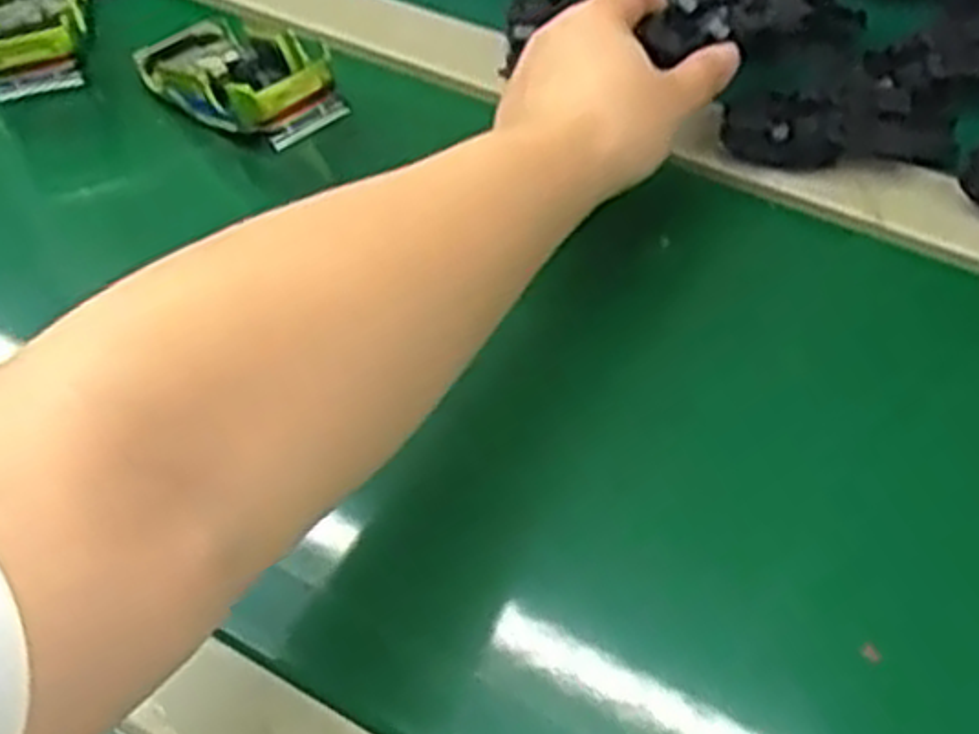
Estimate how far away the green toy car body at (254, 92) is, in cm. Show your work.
Edge pixels: (142, 49), (347, 114)
Real size: about 10.6 cm
Apparent size = sqrt((347 - 142)^2 + (114 - 49)^2) = 215 px
Focal length: about 1240 px
Depth = focal length * real size / apparent size = 1240 * 10.6 / 215 = 61.1 cm
